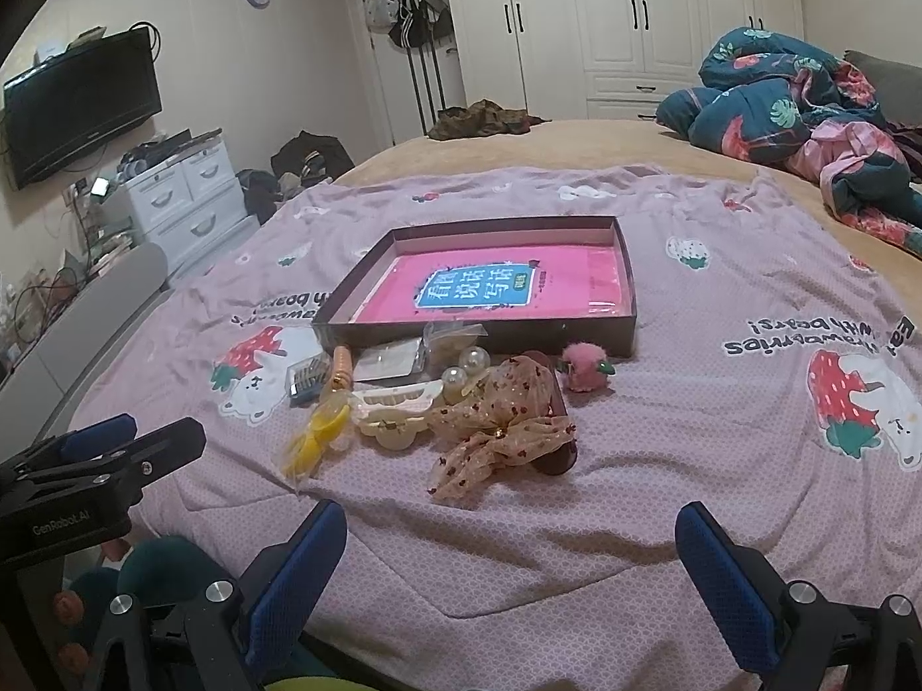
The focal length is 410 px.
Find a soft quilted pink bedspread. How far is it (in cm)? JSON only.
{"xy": [763, 398], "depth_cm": 27.0}
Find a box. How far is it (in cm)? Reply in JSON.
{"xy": [545, 285], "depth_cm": 42.5}
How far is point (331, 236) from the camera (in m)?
0.614
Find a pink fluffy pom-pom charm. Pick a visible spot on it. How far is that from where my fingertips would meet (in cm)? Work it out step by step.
Where the fingertips would meet: at (514, 504), depth ~ 12.9 cm
Pink fluffy pom-pom charm: at (586, 366), depth ~ 29.0 cm
Ahead = object depth - fingertip depth = 29.0 - 12.9 = 16.1 cm
Right of the fingertips ~ 5.3 cm
Down from the fingertips ~ -5.6 cm
Straight-line distance = sqrt(ahead**2 + right**2 + down**2) = sqrt(16.1**2 + 5.3**2 + (-5.6)**2) = 17.9 cm
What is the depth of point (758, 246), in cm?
44.2
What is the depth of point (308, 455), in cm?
27.0
